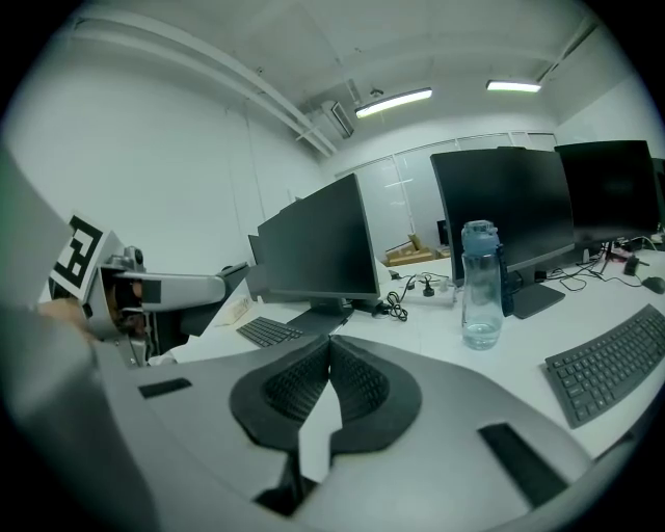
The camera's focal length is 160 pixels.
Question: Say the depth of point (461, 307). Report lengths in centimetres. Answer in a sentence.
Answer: The z-distance from the camera to point (461, 307) is 40.0 centimetres.

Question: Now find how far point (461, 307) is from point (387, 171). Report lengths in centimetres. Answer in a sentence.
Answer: Measured point to point, point (387, 171) and point (461, 307) are 276.6 centimetres apart.

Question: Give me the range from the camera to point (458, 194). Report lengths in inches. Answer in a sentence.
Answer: Point (458, 194) sits 11.4 inches from the camera.

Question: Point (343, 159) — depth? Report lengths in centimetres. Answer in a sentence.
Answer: The distance between the lens and point (343, 159) is 276.5 centimetres.

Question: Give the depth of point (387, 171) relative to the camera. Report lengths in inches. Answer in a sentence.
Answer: The distance from the camera to point (387, 171) is 97.7 inches.

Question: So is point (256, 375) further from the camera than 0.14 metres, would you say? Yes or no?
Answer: No

